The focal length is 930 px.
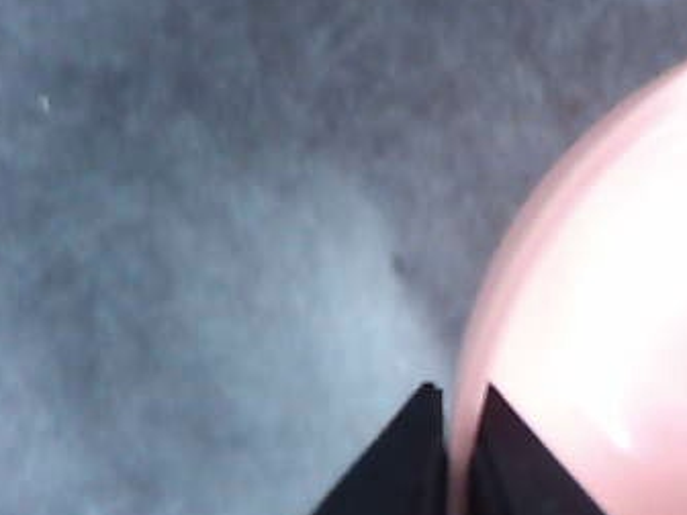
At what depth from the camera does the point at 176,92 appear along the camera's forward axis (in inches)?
6.24

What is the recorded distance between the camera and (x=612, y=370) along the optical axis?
15.6 cm

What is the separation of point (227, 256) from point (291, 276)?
1.1cm

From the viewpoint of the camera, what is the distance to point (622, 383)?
157mm

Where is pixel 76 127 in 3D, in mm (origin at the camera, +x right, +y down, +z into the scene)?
(-44, -22, 160)

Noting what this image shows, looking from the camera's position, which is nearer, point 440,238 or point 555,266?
point 555,266

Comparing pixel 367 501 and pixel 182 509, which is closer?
pixel 367 501

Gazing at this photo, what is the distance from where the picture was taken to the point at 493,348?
0.329 feet

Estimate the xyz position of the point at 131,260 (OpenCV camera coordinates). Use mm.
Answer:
(-36, 0, 165)

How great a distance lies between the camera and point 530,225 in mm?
101

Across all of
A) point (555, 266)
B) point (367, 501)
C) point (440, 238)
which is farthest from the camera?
point (440, 238)

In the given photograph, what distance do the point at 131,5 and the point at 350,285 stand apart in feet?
0.196

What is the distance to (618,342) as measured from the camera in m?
0.156

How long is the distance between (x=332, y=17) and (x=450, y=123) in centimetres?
2.7

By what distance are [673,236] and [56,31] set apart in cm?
10.7

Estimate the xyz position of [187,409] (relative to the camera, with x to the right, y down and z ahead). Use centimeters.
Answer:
(-2.7, 2.7, 17.1)

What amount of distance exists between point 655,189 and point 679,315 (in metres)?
0.025

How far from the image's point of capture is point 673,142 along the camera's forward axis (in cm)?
13.7

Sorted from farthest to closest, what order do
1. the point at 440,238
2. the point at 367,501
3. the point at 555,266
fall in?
the point at 440,238
the point at 555,266
the point at 367,501

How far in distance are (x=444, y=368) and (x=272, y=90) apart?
5.9 centimetres

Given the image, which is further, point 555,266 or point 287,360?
point 287,360

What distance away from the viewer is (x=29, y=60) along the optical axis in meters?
0.157

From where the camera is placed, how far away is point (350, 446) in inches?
6.83
